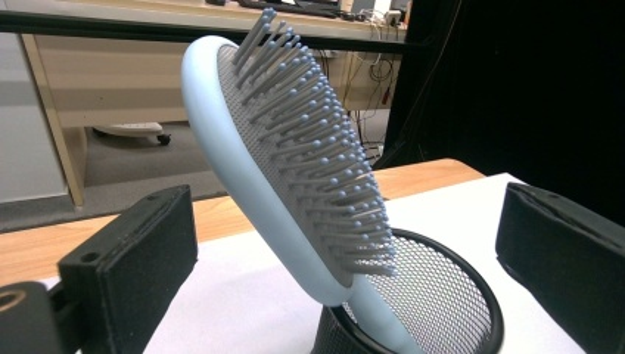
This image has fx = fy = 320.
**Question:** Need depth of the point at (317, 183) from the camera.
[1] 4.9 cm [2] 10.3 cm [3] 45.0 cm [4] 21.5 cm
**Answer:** 2

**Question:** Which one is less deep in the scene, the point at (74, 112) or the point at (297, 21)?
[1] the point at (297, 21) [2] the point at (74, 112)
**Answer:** 2

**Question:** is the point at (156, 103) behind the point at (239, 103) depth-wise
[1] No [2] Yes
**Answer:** 2

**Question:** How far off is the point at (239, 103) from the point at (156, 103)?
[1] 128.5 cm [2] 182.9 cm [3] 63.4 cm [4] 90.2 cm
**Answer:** 1

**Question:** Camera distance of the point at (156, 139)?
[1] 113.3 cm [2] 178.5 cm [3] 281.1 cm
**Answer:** 2

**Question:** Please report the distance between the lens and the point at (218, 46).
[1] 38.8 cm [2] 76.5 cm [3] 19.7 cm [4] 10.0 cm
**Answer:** 4

